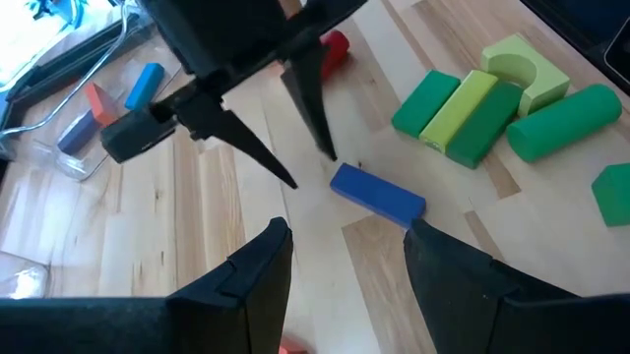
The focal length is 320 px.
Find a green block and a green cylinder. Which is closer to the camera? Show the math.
Green block: pixel (427, 98), depth ~ 27.1 cm
Green cylinder: pixel (572, 118), depth ~ 21.1 cm
Comparison: 21.1 < 27.1
Closer: green cylinder
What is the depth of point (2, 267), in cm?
37.3
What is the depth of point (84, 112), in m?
0.496
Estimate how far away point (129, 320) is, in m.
0.035
